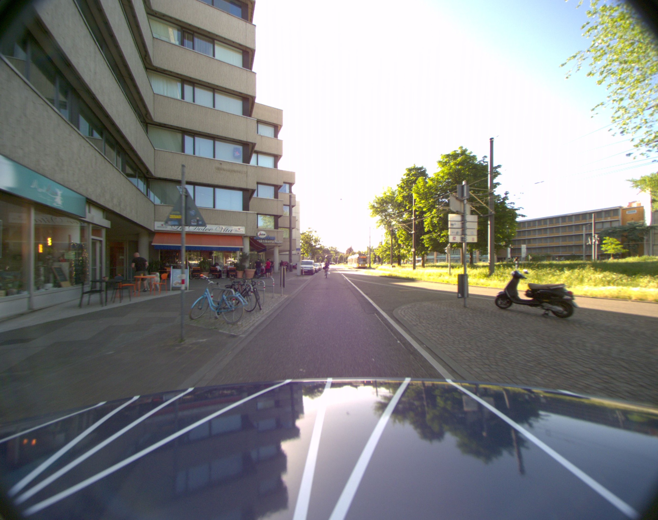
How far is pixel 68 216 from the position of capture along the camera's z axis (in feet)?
22.8

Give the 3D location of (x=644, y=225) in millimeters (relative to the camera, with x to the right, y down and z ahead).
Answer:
(76109, -9075, 55879)

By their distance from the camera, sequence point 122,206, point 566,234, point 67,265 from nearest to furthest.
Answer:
point 67,265 < point 122,206 < point 566,234

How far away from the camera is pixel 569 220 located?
76.0 meters

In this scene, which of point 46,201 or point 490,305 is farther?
point 490,305

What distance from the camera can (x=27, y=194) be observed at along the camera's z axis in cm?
542

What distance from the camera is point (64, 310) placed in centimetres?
678

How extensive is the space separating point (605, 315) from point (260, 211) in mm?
28607

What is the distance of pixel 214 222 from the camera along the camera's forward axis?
58.8 feet

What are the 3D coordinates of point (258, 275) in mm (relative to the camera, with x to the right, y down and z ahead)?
(-6056, 1057, 19501)

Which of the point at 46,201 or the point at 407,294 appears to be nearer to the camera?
the point at 46,201

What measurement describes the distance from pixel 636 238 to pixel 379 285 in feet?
263

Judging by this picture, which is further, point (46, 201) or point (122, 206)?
point (122, 206)

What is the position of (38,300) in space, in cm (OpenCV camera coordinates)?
(-784, 101, 620)

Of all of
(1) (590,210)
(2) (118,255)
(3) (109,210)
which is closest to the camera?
(3) (109,210)

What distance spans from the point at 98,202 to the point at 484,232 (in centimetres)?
2691

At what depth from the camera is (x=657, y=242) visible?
5509 cm

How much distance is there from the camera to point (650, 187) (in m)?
40.8

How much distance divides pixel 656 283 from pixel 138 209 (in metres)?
27.1

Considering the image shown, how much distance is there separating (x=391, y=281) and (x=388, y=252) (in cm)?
2451

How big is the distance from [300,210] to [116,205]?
46790 mm

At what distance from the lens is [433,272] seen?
26868 millimetres

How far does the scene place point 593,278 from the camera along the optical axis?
13.5 m
